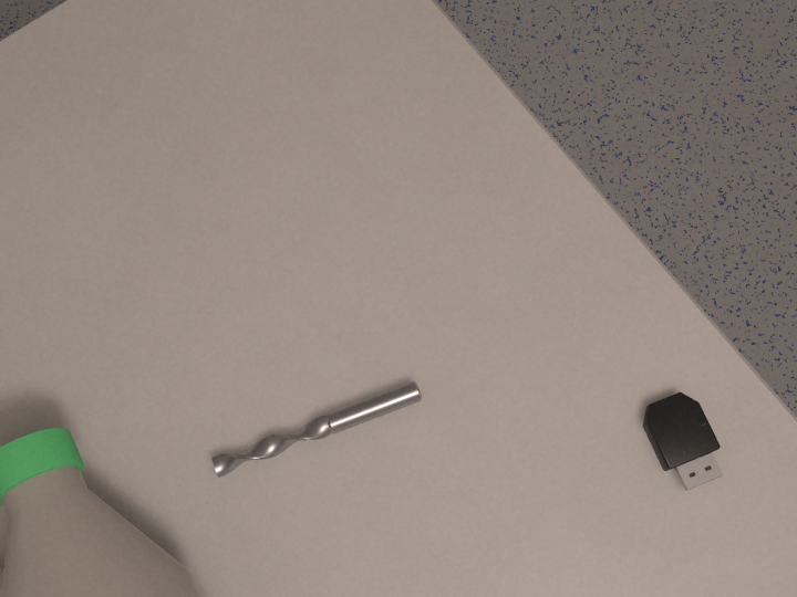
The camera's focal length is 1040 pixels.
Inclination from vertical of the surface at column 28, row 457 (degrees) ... 77
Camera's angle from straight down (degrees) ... 17
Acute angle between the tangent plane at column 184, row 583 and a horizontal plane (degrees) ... 76
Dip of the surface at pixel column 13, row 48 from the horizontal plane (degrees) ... 0
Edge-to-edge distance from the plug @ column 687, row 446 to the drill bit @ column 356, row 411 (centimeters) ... 8.1
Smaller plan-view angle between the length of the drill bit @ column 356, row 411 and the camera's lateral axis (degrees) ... 21
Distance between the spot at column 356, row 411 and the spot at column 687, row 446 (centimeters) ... 11.8
